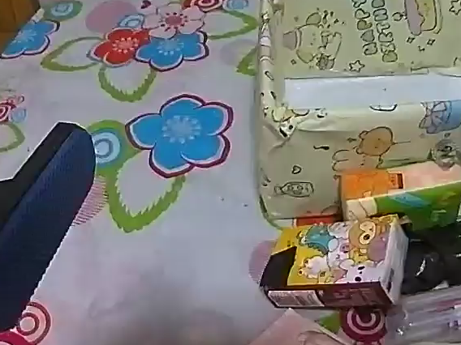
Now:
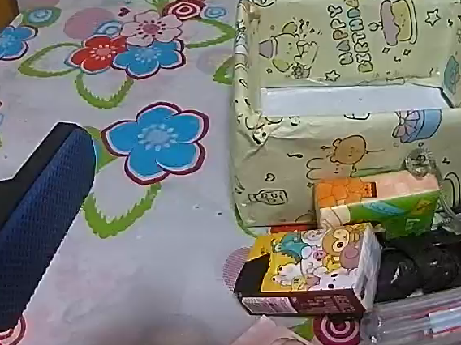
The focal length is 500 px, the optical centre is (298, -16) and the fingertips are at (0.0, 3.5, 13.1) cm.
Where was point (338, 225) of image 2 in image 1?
[365, 217]
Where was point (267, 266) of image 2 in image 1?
[293, 258]
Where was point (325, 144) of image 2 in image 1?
[351, 136]
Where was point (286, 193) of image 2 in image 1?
[313, 186]
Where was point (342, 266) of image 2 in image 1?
[369, 258]
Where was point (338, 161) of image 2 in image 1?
[365, 153]
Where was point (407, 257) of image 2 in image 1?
[432, 249]
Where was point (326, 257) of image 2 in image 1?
[353, 249]
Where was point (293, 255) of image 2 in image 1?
[320, 248]
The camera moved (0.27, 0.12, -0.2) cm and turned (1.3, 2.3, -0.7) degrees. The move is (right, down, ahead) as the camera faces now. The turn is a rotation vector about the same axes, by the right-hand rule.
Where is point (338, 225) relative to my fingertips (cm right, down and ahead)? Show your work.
In image 1: (365, 217)
Lens distortion: too large to triangulate
Depth ≈ 26.5 cm
Right of the camera ≈ 2.3 cm
Down from the camera ≈ 14.0 cm
Offset = (right, down, depth) - fingertips = (2.3, 14.0, 26.5) - (0.0, 3.5, 13.1) = (2.3, 10.5, 13.4) cm
If I closed now, would that point be between the fingertips? no
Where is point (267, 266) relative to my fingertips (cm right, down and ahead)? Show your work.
In image 1: (293, 258)
Lens distortion: too large to triangulate
Depth ≈ 24.8 cm
Right of the camera ≈ -1.8 cm
Down from the camera ≈ 15.8 cm
Offset = (right, down, depth) - fingertips = (-1.8, 15.8, 24.8) - (0.0, 3.5, 13.1) = (-1.8, 12.3, 11.7) cm
If I closed now, would that point be between the fingertips? no
